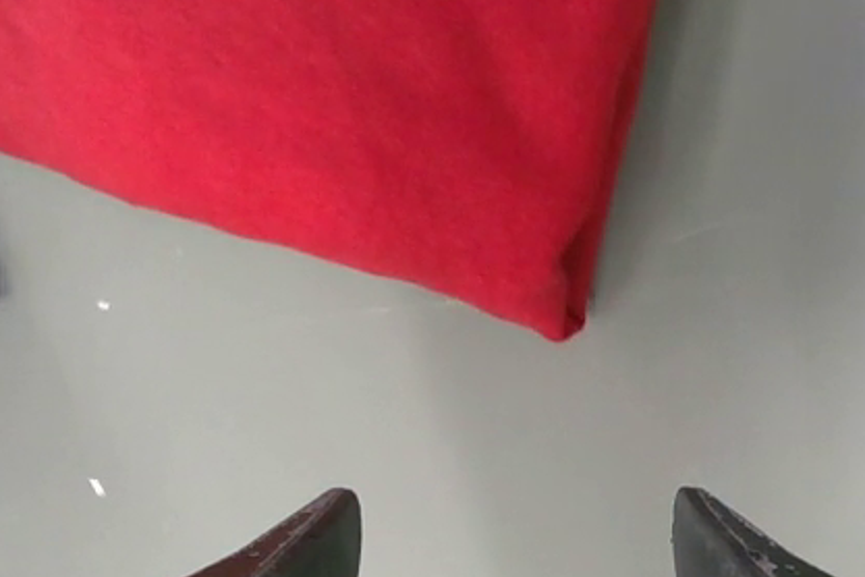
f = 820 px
does the gripper need to shift left to line up with the red cloth at x=376, y=77
Write 1 for yes and 0 for no.
1
What distance along the pointing axis separates the jaws from the red cloth at x=376, y=77? Reply in plain English.
Something like 8.6 cm.
